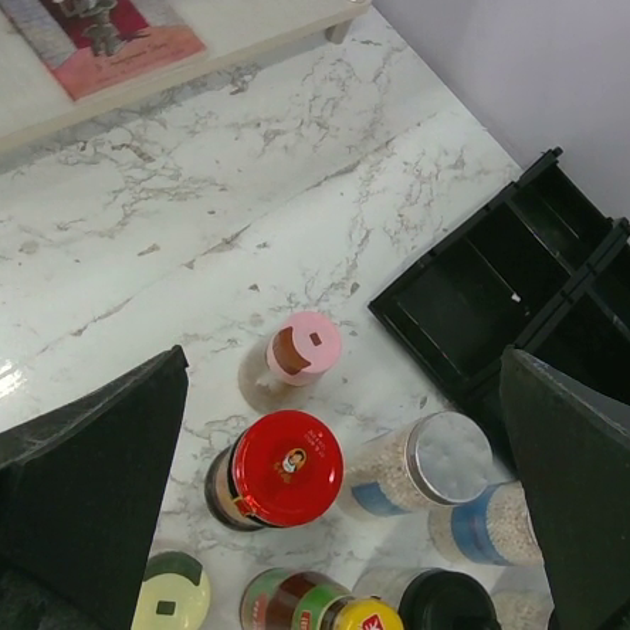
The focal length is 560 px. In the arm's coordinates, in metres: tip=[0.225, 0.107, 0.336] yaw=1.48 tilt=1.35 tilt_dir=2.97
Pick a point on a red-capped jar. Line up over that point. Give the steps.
Red-capped jar: at (277, 480)
Going straight down, the gripper lands at: (188, 501)
Offset right in the picture ~ 0.033 m
Offset up in the picture ~ -0.001 m
Picture right, in the arm's axes = (cos(yaw), sin(yaw)) = (cos(1.48), sin(1.48)) = (0.091, 0.996)
Picture up, in the arm's axes = (-sin(yaw), cos(yaw)) = (-0.996, 0.091)
Move = offset right * picture right + offset up * picture up = 0.033 * (0.091, 0.996) + (-0.001) * (-0.996, 0.091) = (0.004, 0.033) m
Target = tip + move = (0.225, 0.107) + (0.004, 0.033) = (0.229, 0.140) m
Length of the move = sqrt(0.004**2 + 0.033**2) = 0.033 m
Lined up already (within 0.02 m)? 0.033 >= 0.02, so no
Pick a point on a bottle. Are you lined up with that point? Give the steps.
Bottle: at (287, 361)
Going straight down, the gripper lands at: (188, 501)
Offset right in the picture ~ 0.045 m
Offset up in the picture ~ 0.083 m
Picture right, in the arm's axes = (cos(yaw), sin(yaw)) = (cos(1.48), sin(1.48)) = (0.091, 0.996)
Picture up, in the arm's axes = (-sin(yaw), cos(yaw)) = (-0.996, 0.091)
Move = offset right * picture right + offset up * picture up = 0.045 * (0.091, 0.996) + 0.083 * (-0.996, 0.091) = (-0.079, 0.052) m
Target = tip + move = (0.225, 0.107) + (-0.079, 0.052) = (0.146, 0.159) m
Length of the move = sqrt((-0.079)**2 + 0.052**2) = 0.095 m
Lined up (within 0.02 m)? 0.095 >= 0.02, so no
